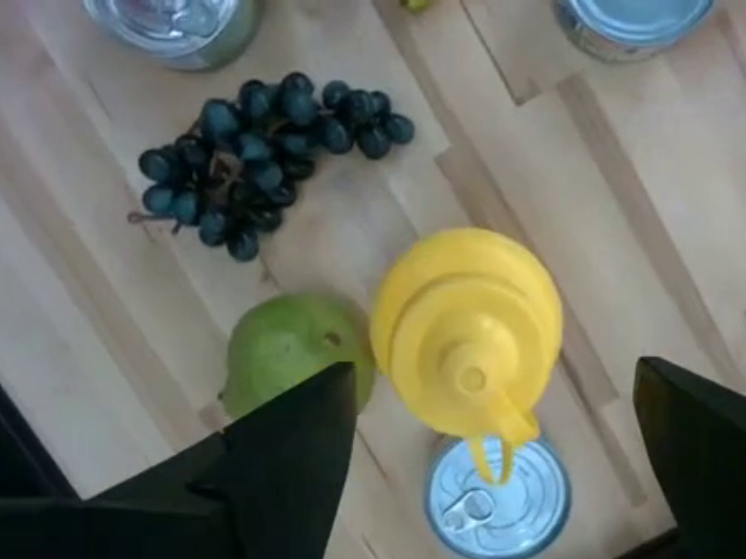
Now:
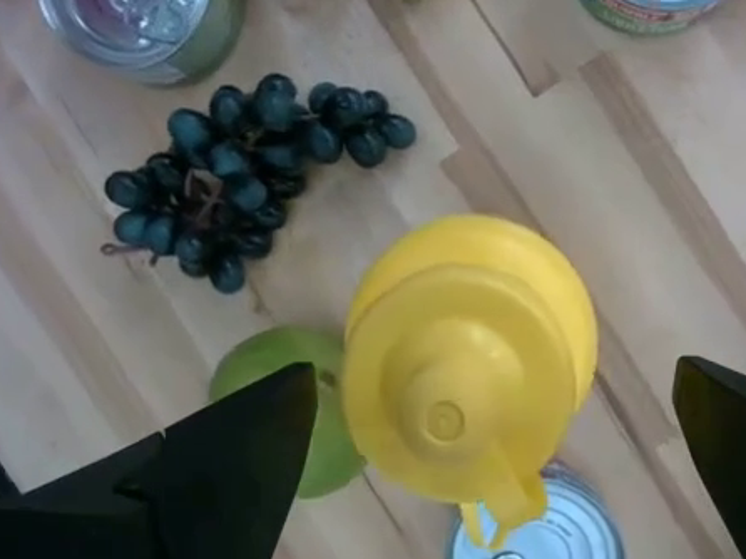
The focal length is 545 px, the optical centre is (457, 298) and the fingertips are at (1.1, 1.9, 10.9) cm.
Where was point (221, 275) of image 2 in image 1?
[238, 245]
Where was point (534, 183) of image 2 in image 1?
[513, 180]
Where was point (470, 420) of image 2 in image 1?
[488, 379]
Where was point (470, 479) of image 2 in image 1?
[489, 415]
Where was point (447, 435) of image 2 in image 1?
[474, 389]
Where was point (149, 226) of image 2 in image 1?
[176, 200]
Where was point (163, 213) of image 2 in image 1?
[186, 188]
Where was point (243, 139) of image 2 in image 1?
[264, 128]
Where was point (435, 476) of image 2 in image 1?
[464, 415]
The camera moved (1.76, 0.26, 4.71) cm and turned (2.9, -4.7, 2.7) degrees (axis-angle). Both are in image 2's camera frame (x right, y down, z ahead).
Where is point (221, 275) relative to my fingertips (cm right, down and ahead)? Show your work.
Same point in image 1: (238, 245)
Lens distortion: small
Corrected for the turn = (238, 245) rotated by (-2.9, 4.7, -2.7) degrees = (287, 283)
Disparity in x = 287 - 221 = 66 px
Pixels from centre = 287 - 457 = -170 px
Depth = (focal length × move right - pixels from centre × move ahead) / disparity = (545 × 1.76 - (-170) × 4.71) / 66 = (959.2 - (-800.7)) / 66 = 1759.9 / 66 = 26.7 cm
Right of the camera = (x - centre x) × depth / focal length = (221 - 457) × 26.7 / 545 = -11.6 cm
Down from the camera = (y - centre y) × depth / focal length = (275 - 298) × 26.7 / 545 = -1.1 cm
From the fingertips = (right, down, depth) - fingertips = (-11.6, -1.1, 26.7) - (1.1, 1.9, 10.9) = (-12.7, -3.0, 15.8) cm
Between the fingers? no
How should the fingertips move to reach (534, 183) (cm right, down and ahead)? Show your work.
Same point in image 1: (513, 180)
Lens distortion: small
Corrected for the turn = (513, 180) rotated by (-2.9, 4.7, -2.7) degrees = (553, 204)
Disparity in y = 204 - 183 = 21 px
Pixels from centre = 204 - 298 = -94 px
Depth = (focal length × move down - pixels from centre × move ahead) / disparity = (545 × 0.26 - (-94) × 4.71) / 21 = (141.7 - (-442.74)) / 21 = 584.44 / 21 = 27.8 cm
Right of the camera = (x - centre x) × depth / focal length = (534 - 457) × 27.8 / 545 = 3.9 cm
Down from the camera = (y - centre y) × depth / focal length = (183 - 298) × 27.8 / 545 = -5.9 cm
From the fingertips = (right, down, depth) - fingertips = (3.9, -5.9, 27.8) - (1.1, 1.9, 10.9) = (2.8, -7.8, 16.9) cm
Between the fingers? no
